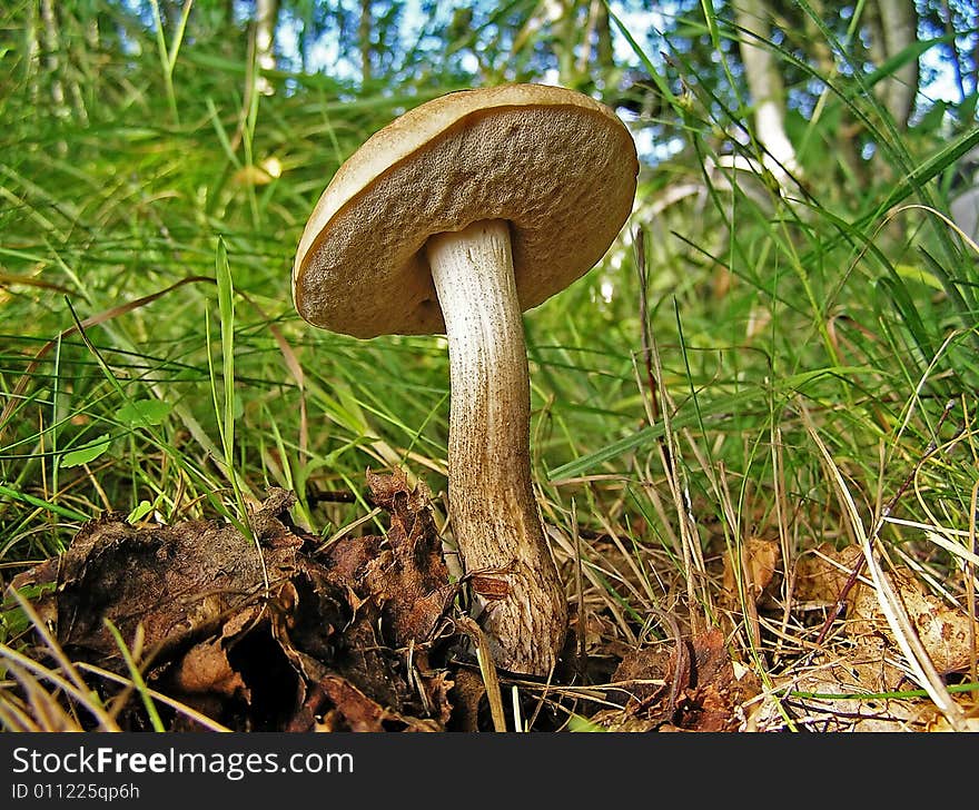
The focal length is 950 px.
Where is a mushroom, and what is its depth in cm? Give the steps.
Position in the image: (471, 280)
Edge pixels: (462, 94), (502, 668)
Apparent size = √((502 - 462)² + (668 - 94)²) = 575 px
Actual size ≈ 12.1 cm
Distance from the camera = focal length · actual size / apparent size = 950 · 12.1 / 575 = 20.0 cm
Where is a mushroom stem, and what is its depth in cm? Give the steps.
Position in the image: (496, 450)
Edge pixels: (466, 229), (526, 673)
Apparent size = √((526 - 466)² + (673 - 229)²) = 448 px
Actual size ≈ 9.7 cm
Distance from the camera = focal length · actual size / apparent size = 950 · 9.7 / 448 = 20.6 cm
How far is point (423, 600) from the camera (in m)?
0.184
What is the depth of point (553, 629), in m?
0.193
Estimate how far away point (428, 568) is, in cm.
18.9
